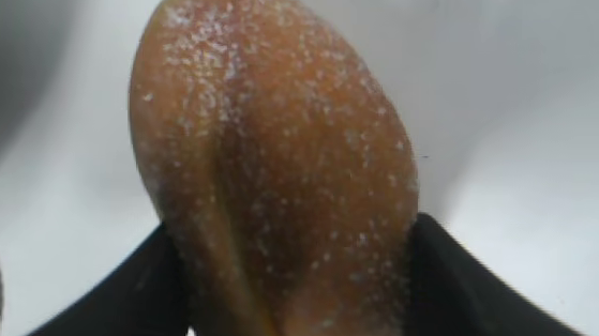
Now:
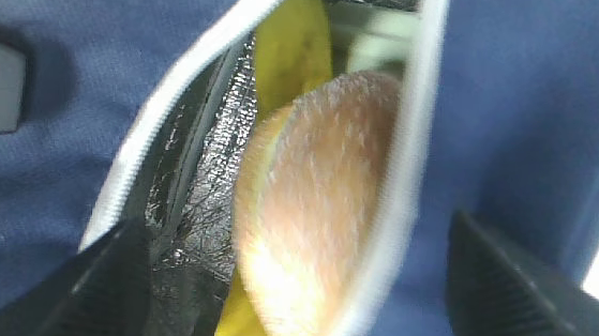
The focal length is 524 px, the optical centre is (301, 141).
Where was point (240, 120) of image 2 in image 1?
out of view
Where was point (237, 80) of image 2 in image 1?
out of view
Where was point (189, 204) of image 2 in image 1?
out of view
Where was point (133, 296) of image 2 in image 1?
on the gripper
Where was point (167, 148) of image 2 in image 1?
out of view
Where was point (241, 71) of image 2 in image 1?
out of view
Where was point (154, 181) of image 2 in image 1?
out of view
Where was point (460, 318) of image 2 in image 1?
on the gripper
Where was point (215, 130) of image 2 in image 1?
out of view
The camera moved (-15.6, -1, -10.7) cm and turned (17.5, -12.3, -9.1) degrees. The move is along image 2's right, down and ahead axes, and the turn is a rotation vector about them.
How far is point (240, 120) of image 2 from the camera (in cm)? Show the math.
Same point in image 1: out of view, so can't triangulate
Depth ~ 33.1 cm
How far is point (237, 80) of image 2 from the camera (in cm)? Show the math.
Same point in image 1: out of view, so can't triangulate
Depth ~ 32.8 cm
